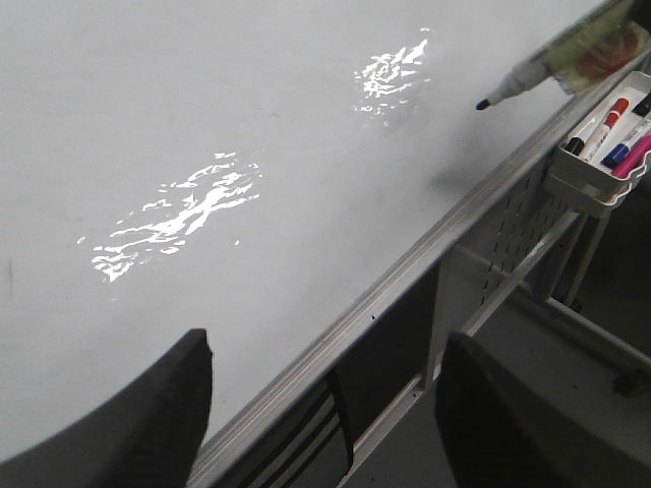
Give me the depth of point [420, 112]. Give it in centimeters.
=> Around 34.0 centimeters
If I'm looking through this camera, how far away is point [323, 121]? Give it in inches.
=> Around 12.0 inches
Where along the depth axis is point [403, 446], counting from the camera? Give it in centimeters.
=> Around 103.8 centimeters
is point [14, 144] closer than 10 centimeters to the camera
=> No
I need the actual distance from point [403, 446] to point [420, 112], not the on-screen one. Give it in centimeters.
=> Around 88.4 centimeters
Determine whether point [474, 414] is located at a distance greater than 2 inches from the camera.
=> Yes
